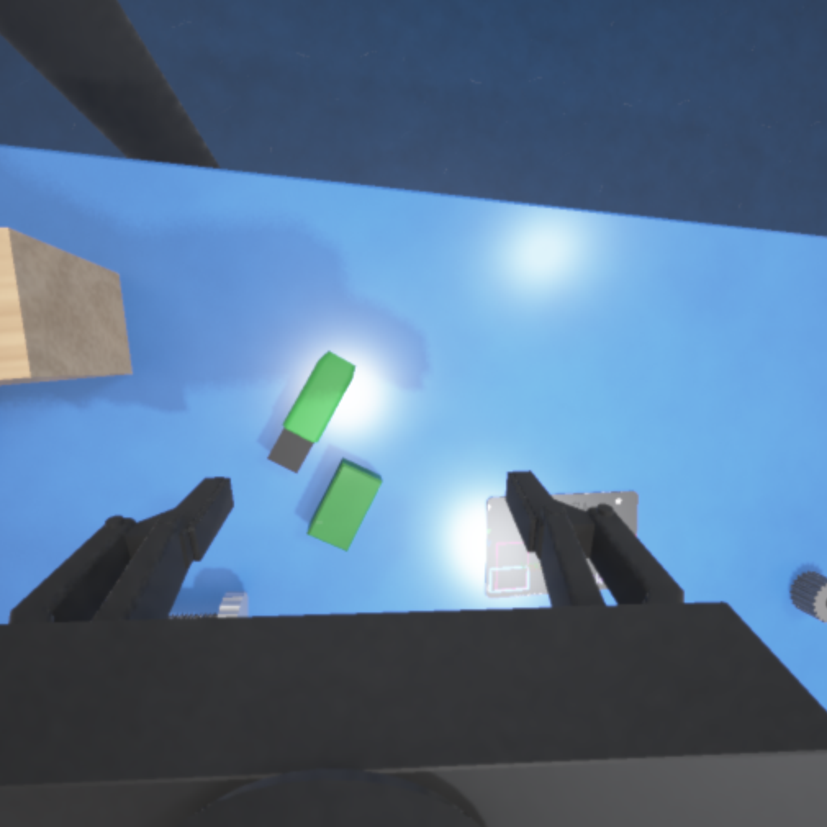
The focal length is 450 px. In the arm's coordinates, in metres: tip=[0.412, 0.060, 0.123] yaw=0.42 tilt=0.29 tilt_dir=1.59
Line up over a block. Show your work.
Block: pixel (344, 505)
Going straight down, the gripper lands at: (363, 455)
Error right in the picture ≈ -0.010 m
Error up in the picture ≈ -0.020 m
Picture right, in the arm's axes = (cos(yaw), sin(yaw)) = (cos(0.42), sin(0.42)) = (0.913, 0.408)
Picture up, in the arm's axes = (-sin(yaw), cos(yaw)) = (-0.408, 0.913)
Move = error right × picture right + error up × picture up = -0.010 × (0.913, 0.408) + (-0.020) × (-0.408, 0.913) = (-0.001, -0.022) m
Target = tip + move = (0.412, 0.060) + (-0.001, -0.022) = (0.411, 0.038) m
Length of the move = √((-0.001)² + (-0.022)²) = 0.022 m
Lined up before moving (within 0.02 m)? 0.022 ≥ 0.02, so no
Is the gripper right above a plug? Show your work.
Plug: pixel (311, 410)
Going straight down, the gripper lands at: (363, 455)
Error right in the picture ≈ -0.023 m
Error up in the picture ≈ 0.024 m
Picture right, in the arm's axes = (cos(yaw), sin(yaw)) = (cos(0.42), sin(0.42)) = (0.913, 0.408)
Picture up, in the arm's axes = (-sin(yaw), cos(yaw)) = (-0.408, 0.913)
Move = error right × picture right + error up × picture up = -0.023 × (0.913, 0.408) + 0.024 × (-0.408, 0.913) = (-0.031, 0.013) m
Target = tip + move = (0.412, 0.060) + (-0.031, 0.013) = (0.381, 0.073) m
Length of the move = √((-0.031)² + 0.013²) = 0.034 m
Lined up (within 0.02 m)? 0.034 ≥ 0.02, so no
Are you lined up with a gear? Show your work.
Gear: pixel (819, 596)
Going straight down, the gripper lands at: (363, 455)
Error right in the picture ≈ 0.252 m
Error up in the picture ≈ -0.087 m
Picture right, in the arm's axes = (cos(yaw), sin(yaw)) = (cos(0.42), sin(0.42)) = (0.913, 0.408)
Picture up, in the arm's axes = (-sin(yaw), cos(yaw)) = (-0.408, 0.913)
Move = error right × picture right + error up × picture up = 0.252 × (0.913, 0.408) + (-0.087) × (-0.408, 0.913) = (0.266, 0.023) m
Target = tip + move = (0.412, 0.060) + (0.266, 0.023) = (0.678, 0.083) m
Length of the move = √(0.266² + 0.023²) = 0.267 m
Lined up (within 0.02 m)? 0.267 ≥ 0.02, so no
